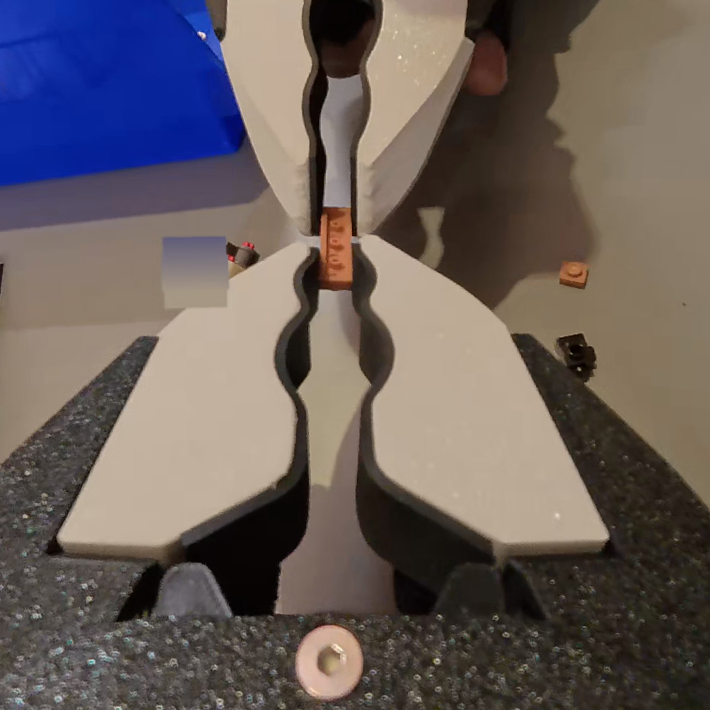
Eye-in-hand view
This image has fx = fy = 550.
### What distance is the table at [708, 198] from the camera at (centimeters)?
The depth is 19.1 cm.

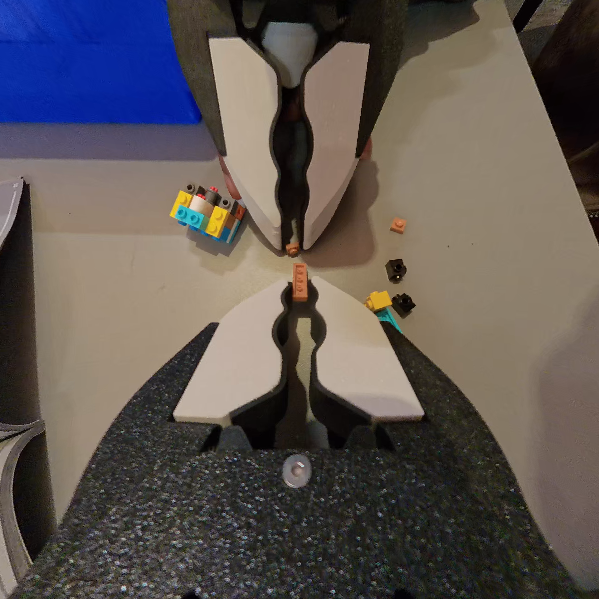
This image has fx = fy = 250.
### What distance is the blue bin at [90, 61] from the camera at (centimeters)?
The depth is 14.4 cm.

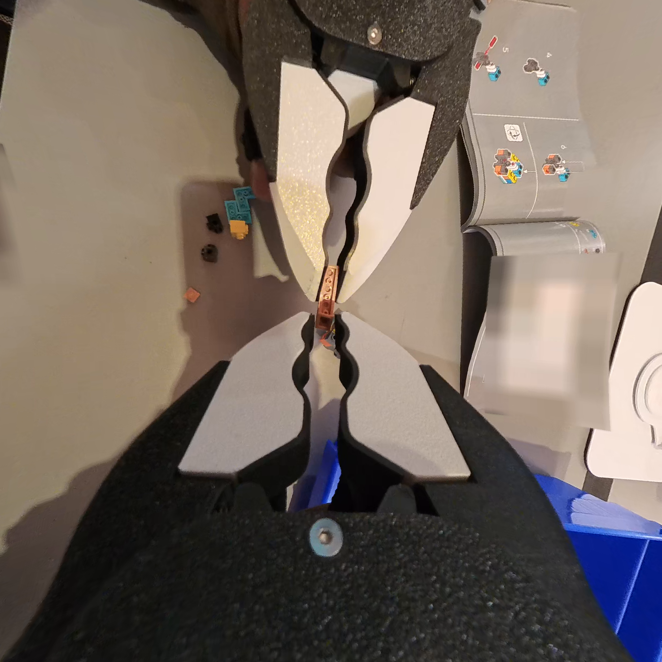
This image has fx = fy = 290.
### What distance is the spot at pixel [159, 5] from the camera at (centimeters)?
The depth is 18.8 cm.

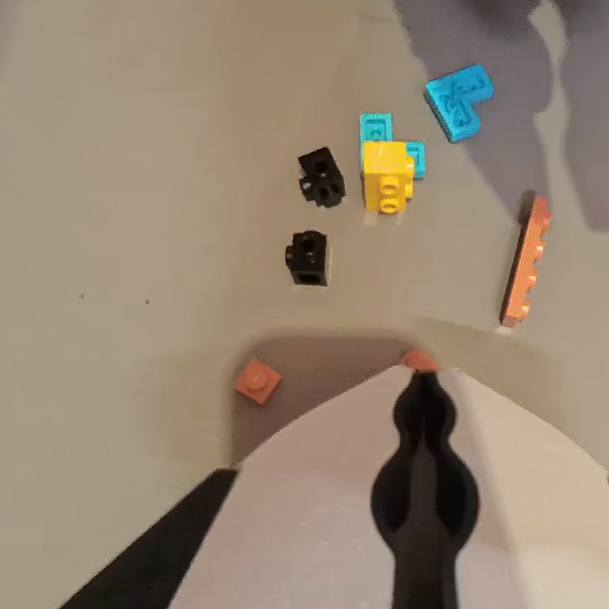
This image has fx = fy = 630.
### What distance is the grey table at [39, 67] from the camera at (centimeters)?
The depth is 19.2 cm.

